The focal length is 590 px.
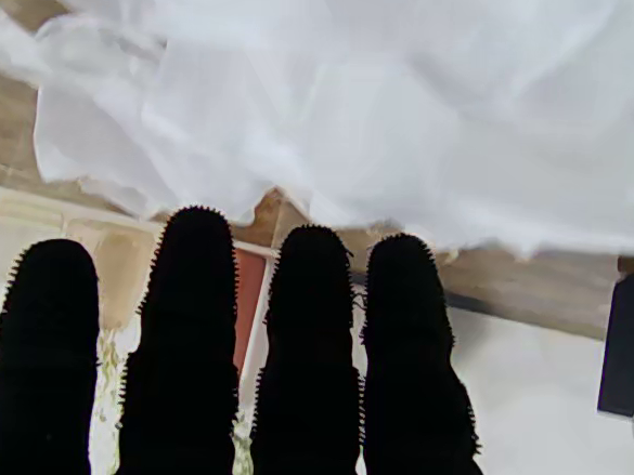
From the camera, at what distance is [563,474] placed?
1.896 ft

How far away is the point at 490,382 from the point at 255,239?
28.1cm

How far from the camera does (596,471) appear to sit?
581 millimetres

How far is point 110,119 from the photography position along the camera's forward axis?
0.791ft

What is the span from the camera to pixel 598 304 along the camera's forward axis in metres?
0.429

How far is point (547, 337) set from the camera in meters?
0.599

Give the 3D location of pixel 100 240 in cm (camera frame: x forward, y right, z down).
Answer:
(57.1, -21.2, 0.3)

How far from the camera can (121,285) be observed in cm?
56.0

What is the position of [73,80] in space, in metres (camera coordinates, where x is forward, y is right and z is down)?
(0.218, -0.090, -0.058)

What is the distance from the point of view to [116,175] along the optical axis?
0.880ft

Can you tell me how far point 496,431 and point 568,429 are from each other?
0.073 meters

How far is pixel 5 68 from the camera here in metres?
0.223

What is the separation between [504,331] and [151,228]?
361 millimetres

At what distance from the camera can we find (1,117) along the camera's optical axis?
1.005ft

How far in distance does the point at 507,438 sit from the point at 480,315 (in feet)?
0.403

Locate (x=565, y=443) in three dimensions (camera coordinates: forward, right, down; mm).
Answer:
(583, 244, 203)
